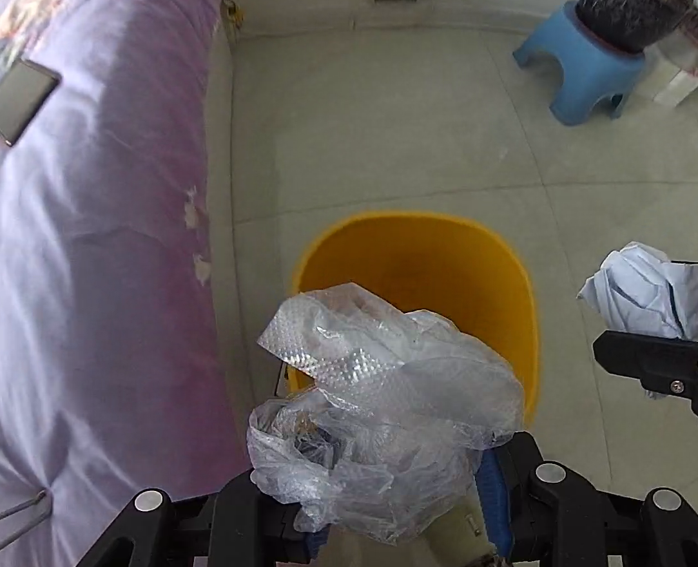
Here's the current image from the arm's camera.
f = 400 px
Tell me the distance between the camera and pixel <194, 136>.
1) 18 cm
2) 34 cm
2

Is pixel <391, 101> nearer than 190 cm to the camera or not?
1) Yes
2) No
1

Between pixel <387, 194> and pixel <354, 158>, how far is it?
1) 3 cm
2) 5 cm
3) 1 cm
4) 10 cm
4

What's the distance to pixel <308, 302> from the camera position?
1) 17 cm
2) 10 cm
2

How far does the camera sit from pixel <354, 158>?
1) 174 cm
2) 116 cm
3) 77 cm
4) 51 cm
3

What's the camera's distance to pixel <387, 194>?
1) 134 cm
2) 75 cm
2

